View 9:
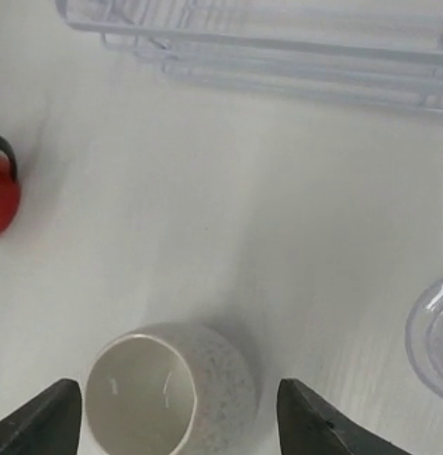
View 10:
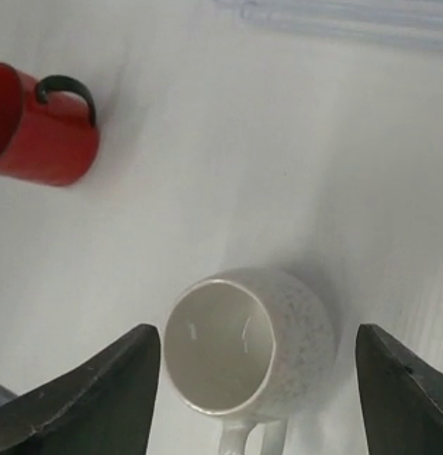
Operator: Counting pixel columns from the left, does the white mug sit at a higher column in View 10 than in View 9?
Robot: Yes
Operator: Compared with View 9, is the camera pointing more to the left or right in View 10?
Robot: Left
